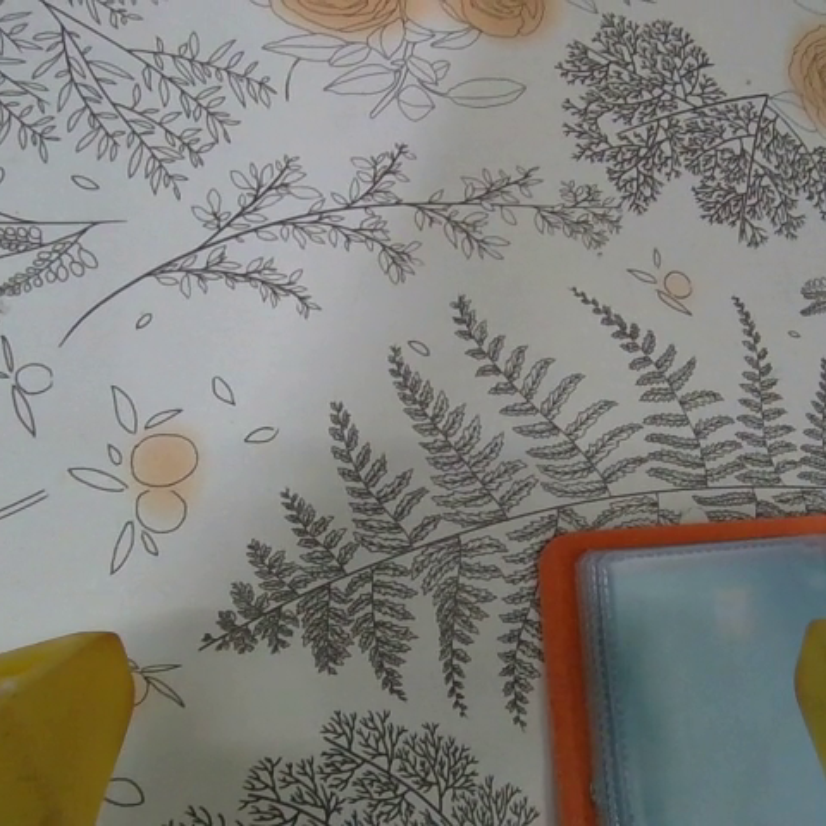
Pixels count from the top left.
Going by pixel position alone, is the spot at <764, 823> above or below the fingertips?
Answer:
below
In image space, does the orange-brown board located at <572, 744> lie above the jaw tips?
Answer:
no
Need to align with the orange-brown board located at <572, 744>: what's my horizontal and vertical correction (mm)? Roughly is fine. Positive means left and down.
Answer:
-23, 47
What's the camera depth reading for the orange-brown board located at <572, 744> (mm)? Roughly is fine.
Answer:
135
